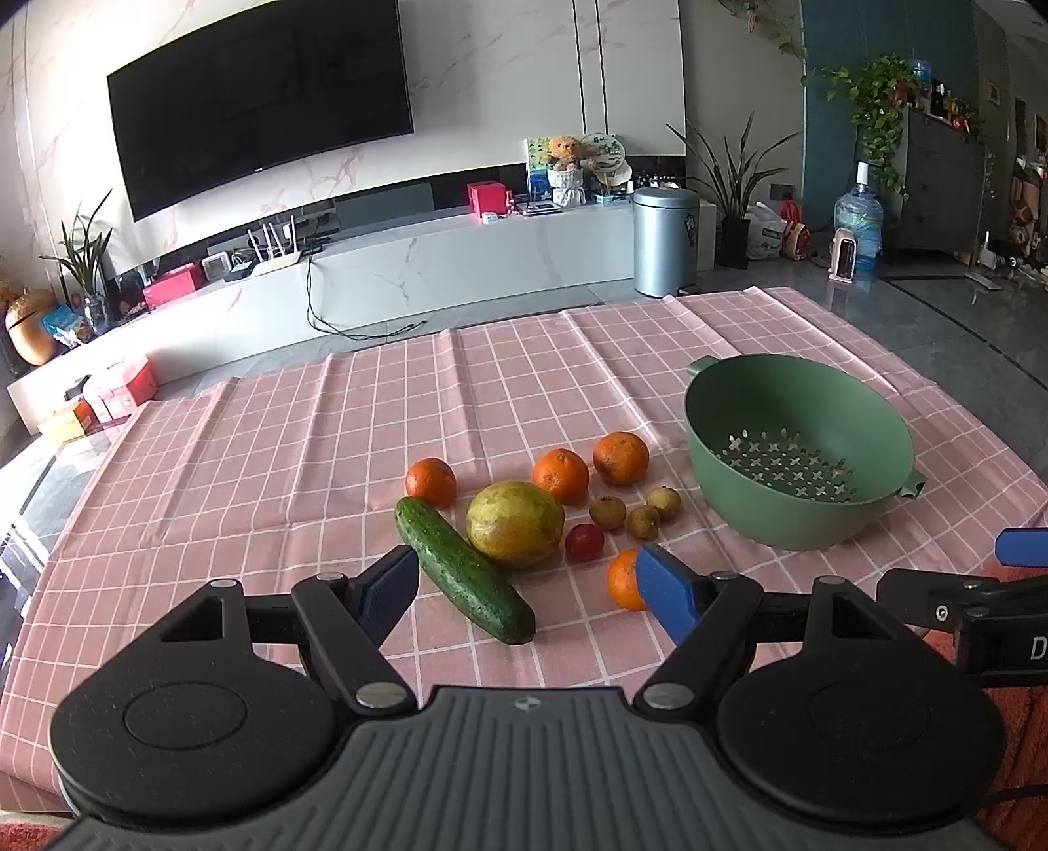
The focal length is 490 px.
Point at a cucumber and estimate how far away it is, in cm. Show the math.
Position in the image: (462, 568)
Endpoints: (443, 593), (481, 553)
Apparent span = √((481 − 443)² + (593 − 553)²) = 55 px
True span ≈ 3.6 cm
Depth = focal length × true span ÷ apparent span = 490 × 3.6 ÷ 55 = 32.1 cm
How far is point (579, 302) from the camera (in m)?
1.748
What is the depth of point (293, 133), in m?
1.372
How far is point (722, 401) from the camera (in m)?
0.407
